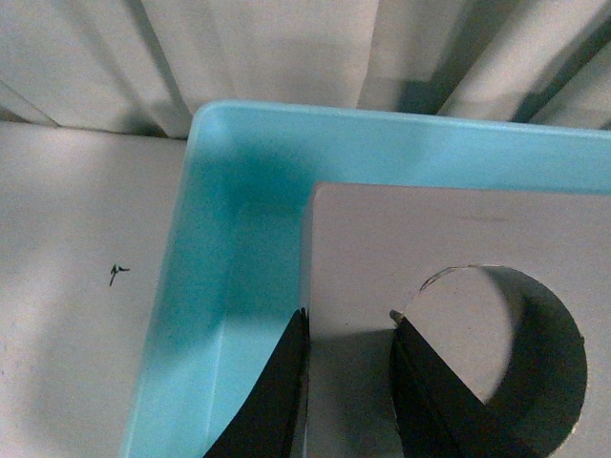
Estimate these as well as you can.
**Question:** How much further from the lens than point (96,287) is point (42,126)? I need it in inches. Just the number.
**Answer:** 1.8

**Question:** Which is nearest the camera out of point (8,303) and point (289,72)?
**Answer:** point (289,72)

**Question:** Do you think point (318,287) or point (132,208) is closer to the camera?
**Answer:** point (318,287)

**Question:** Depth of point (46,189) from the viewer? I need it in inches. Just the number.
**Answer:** 11.3

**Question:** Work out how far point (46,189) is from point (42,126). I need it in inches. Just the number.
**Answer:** 2.3

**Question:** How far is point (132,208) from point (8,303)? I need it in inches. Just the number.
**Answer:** 4.0

